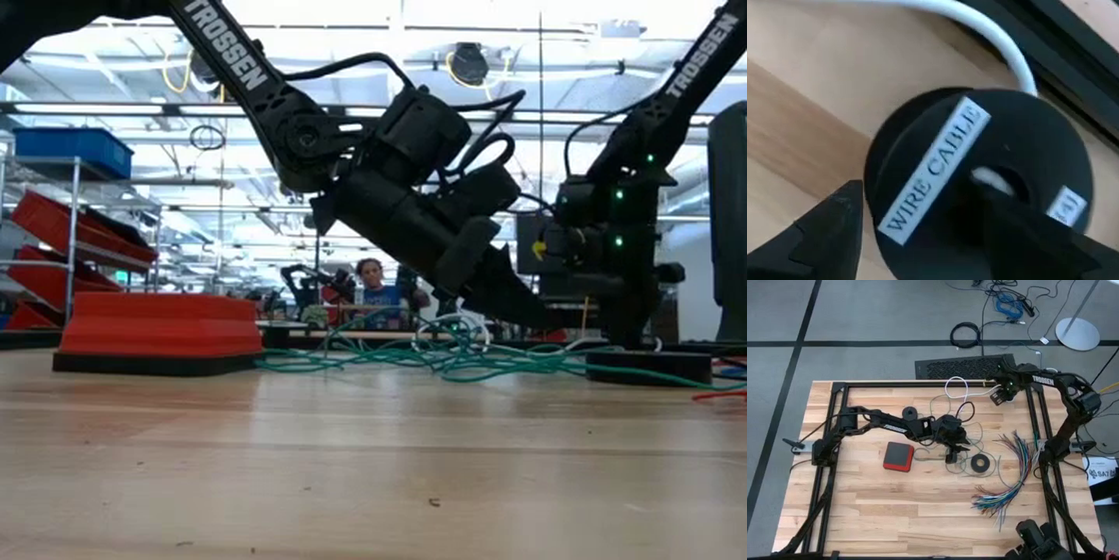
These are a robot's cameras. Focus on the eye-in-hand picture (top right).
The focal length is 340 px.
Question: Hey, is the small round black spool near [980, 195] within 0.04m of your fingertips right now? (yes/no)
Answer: yes

